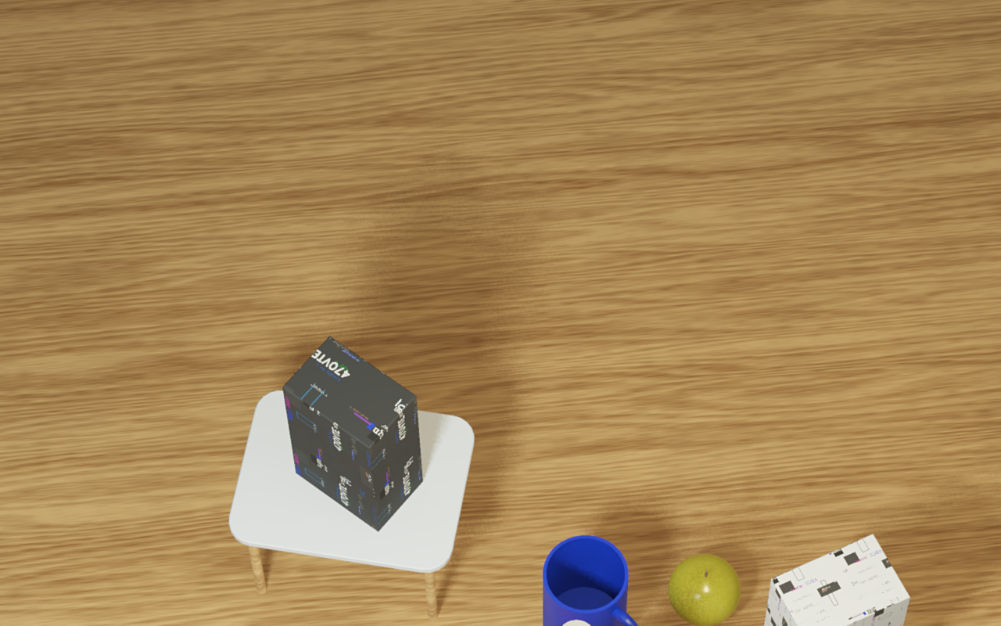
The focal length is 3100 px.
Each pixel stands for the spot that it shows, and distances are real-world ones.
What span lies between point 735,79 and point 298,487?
2.198 feet

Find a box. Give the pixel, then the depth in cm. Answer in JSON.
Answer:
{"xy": [353, 433], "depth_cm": 255.8}

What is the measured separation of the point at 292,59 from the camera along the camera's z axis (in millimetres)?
3096

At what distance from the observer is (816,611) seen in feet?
8.556

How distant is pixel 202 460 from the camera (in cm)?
287.5

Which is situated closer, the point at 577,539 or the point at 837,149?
the point at 577,539

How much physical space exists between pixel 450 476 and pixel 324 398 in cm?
19.0

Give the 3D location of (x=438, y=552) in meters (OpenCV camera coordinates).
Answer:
(-0.054, 0.207, 2.680)

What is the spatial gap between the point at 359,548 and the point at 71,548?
30.8 cm

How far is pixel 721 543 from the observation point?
2827 mm

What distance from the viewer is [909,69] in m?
3.081

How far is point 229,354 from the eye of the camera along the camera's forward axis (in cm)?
293.0

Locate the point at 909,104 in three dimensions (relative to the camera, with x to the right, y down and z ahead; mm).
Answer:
(403, -206, 3060)

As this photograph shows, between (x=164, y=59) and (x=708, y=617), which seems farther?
(x=164, y=59)

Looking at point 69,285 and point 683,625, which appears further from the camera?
point 69,285

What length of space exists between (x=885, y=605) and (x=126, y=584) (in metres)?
0.694

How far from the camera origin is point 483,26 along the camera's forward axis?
3.113 metres

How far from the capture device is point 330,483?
2679 millimetres
